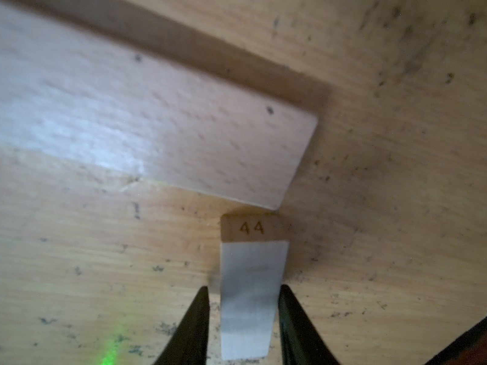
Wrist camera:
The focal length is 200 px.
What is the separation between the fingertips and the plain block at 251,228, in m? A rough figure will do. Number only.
0.04
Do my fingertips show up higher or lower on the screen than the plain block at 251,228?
lower
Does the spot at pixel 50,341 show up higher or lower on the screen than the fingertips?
lower
